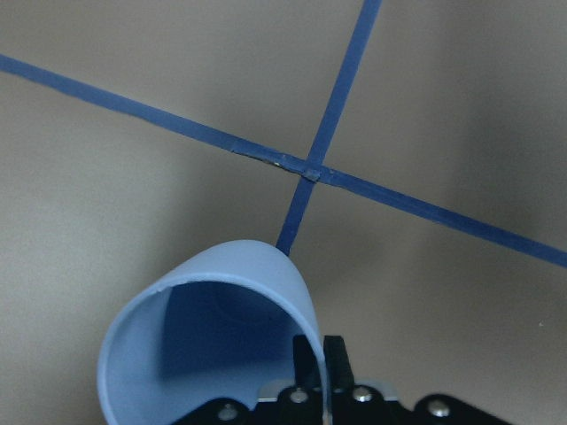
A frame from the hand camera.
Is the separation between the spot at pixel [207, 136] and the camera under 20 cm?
No

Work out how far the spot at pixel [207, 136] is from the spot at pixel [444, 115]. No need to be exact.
Approx. 15 cm

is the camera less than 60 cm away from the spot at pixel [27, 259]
Yes

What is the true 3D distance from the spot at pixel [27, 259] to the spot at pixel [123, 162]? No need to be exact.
Approx. 8 cm

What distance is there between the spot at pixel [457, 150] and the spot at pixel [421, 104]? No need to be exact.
Approx. 4 cm

